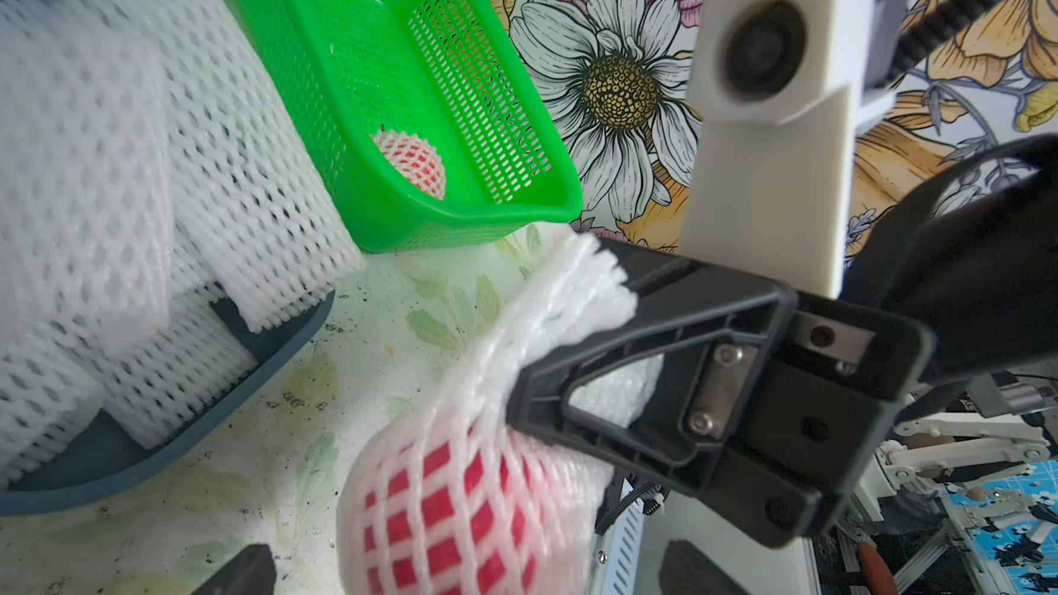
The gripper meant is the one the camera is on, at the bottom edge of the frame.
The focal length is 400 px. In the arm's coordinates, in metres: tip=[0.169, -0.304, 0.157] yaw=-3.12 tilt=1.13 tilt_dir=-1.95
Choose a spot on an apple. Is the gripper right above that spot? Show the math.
Apple: pixel (444, 515)
Where the gripper would land: (473, 567)
Gap right in the image ≈ -0.014 m
Gap up in the image ≈ 0.009 m
Image right, in the arm's axes = (cos(yaw), sin(yaw)) = (cos(-3.12), sin(-3.12)) = (-1.000, -0.022)
Image up, in the arm's axes = (-sin(yaw), cos(yaw)) = (0.022, -1.000)
Move = gap right × image right + gap up × image up = -0.014 × (-1.000, -0.022) + 0.009 × (0.022, -1.000) = (0.014, -0.009) m
New position = tip + move = (0.169, -0.304) + (0.014, -0.009) = (0.183, -0.313) m
Distance to move = √(0.014² + (-0.009)²) = 0.017 m
Lined up (within 0.02 m)? 0.017 < 0.02, so yes
